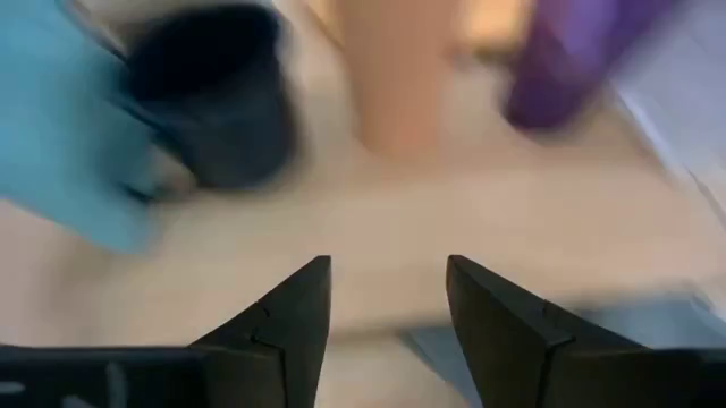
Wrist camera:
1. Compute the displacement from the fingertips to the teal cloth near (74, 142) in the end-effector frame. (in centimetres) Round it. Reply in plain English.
Seen from the gripper's frame, the fingertips reach the teal cloth by moving 17 cm to the left, 2 cm up and 10 cm forward.
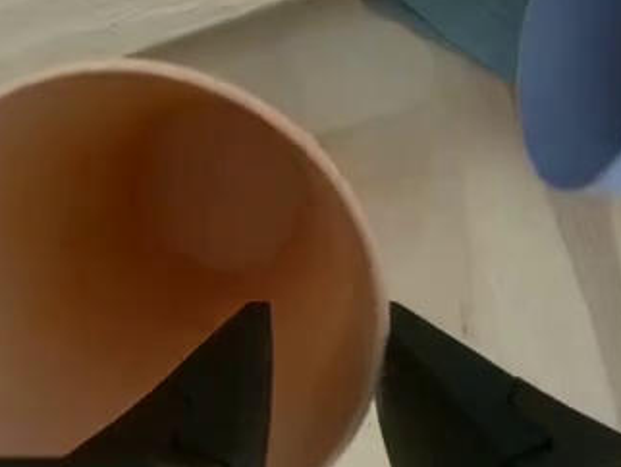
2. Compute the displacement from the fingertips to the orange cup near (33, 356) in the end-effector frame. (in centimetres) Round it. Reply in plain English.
Seen from the gripper's frame, the fingertips reach the orange cup by moving 6 cm to the left, 1 cm down and 1 cm forward.
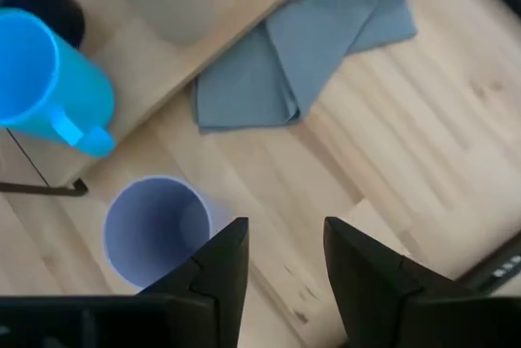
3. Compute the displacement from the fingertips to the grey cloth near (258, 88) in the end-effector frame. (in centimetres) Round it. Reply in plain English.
Seen from the gripper's frame, the fingertips reach the grey cloth near (258, 88) by moving 1 cm to the left, 2 cm up and 26 cm forward.
